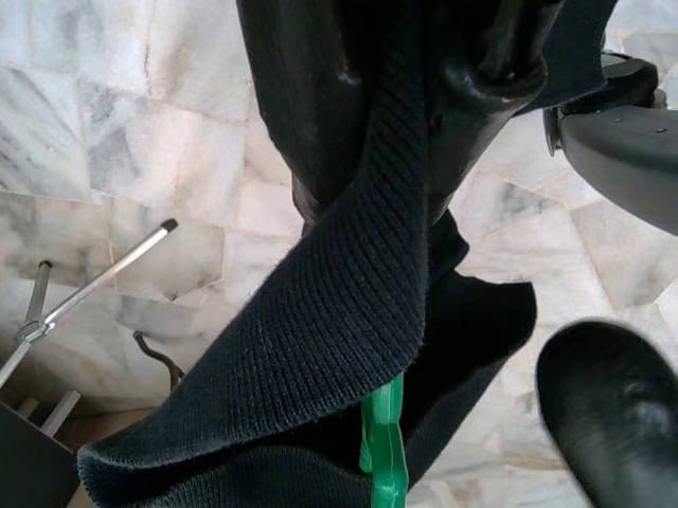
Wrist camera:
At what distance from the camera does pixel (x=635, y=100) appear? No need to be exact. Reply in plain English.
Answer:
That's 326 millimetres.
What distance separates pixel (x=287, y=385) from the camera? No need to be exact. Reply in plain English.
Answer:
Looks like 61 millimetres.
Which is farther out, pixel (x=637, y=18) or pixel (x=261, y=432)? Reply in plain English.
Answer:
I think pixel (x=637, y=18).
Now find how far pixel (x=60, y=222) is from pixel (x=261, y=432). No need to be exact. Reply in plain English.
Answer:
Roughly 1160 millimetres in a straight line.
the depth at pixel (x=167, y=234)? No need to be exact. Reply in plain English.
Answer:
It's 998 millimetres away.
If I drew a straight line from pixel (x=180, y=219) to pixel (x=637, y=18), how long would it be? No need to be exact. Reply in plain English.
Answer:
My estimate is 938 millimetres.
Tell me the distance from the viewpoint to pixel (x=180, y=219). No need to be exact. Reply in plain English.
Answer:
Pixel (x=180, y=219) sits about 969 millimetres away.
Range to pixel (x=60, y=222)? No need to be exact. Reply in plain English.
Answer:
Maybe 1010 millimetres.
